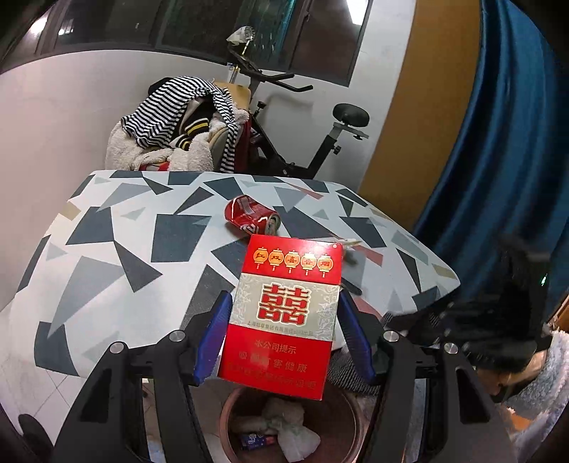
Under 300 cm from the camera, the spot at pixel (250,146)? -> yes
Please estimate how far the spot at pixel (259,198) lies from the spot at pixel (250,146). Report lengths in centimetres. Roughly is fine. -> 81
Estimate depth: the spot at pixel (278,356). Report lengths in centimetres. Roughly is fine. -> 10
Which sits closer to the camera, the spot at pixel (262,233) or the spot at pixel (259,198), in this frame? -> spot at pixel (262,233)
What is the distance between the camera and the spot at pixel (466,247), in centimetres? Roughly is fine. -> 53
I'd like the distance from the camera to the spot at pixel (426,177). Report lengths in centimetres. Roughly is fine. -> 71
